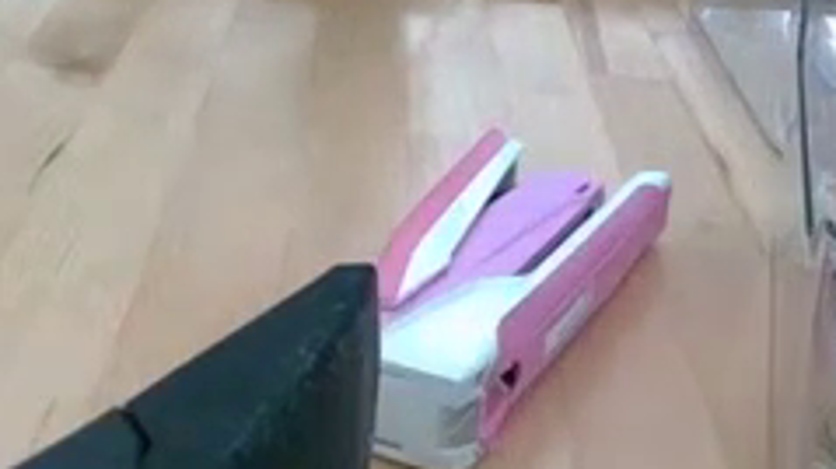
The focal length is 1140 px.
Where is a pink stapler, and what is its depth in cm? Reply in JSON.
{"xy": [512, 250], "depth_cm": 37.4}
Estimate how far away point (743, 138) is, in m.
0.547
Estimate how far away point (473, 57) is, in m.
0.601
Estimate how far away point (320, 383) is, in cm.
8.2
